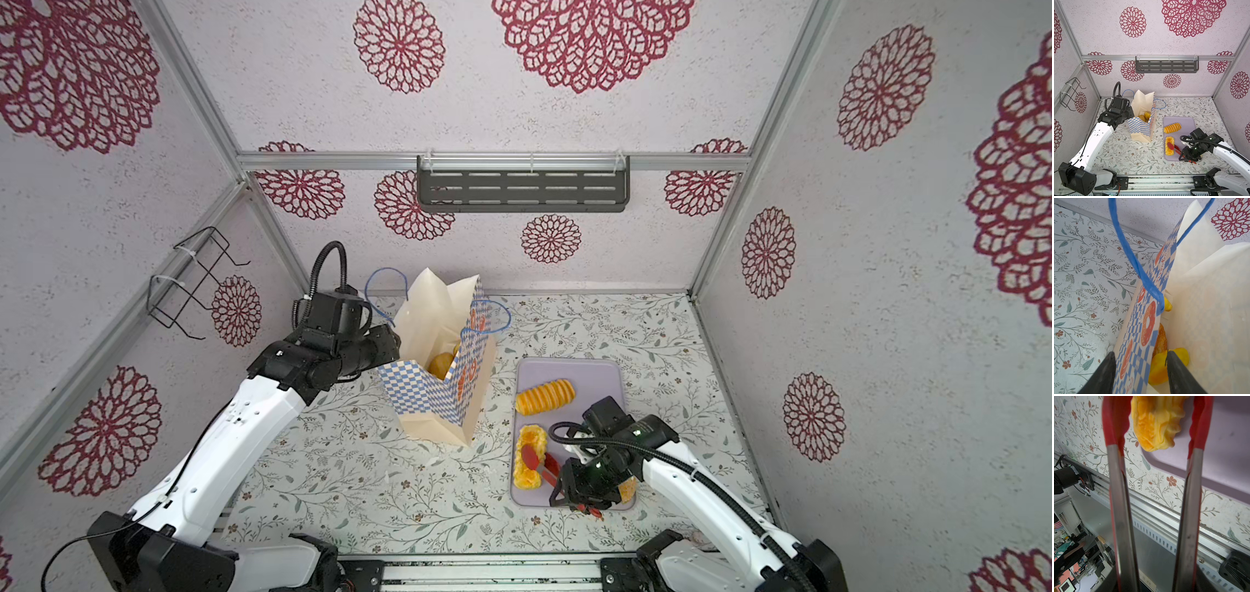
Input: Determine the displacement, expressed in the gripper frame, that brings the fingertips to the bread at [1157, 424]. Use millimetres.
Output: Right 2 mm, then up 94 mm, then forward 62 mm.
